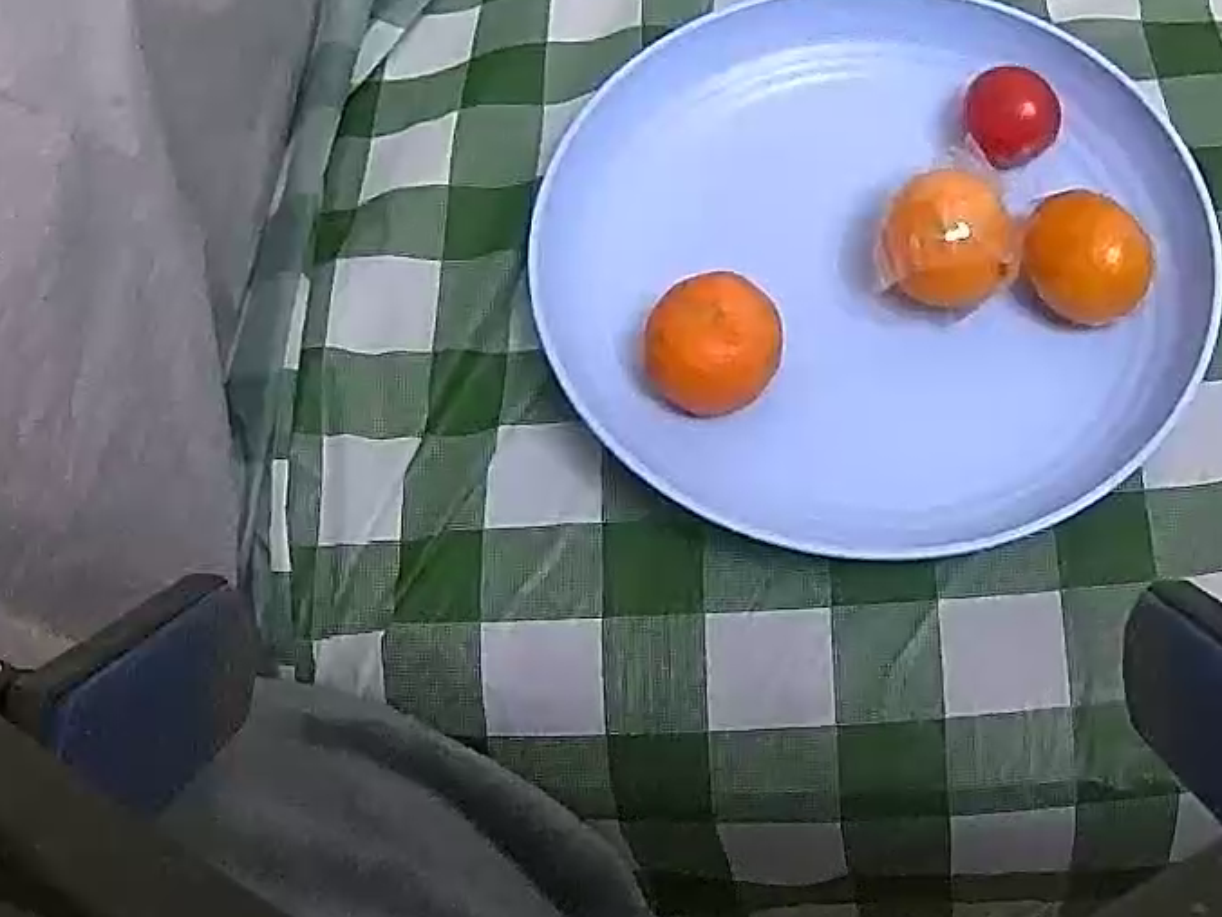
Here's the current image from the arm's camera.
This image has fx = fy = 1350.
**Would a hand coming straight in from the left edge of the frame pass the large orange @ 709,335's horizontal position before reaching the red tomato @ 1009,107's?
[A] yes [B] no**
A

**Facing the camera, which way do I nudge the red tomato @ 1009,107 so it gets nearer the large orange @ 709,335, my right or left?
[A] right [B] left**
A

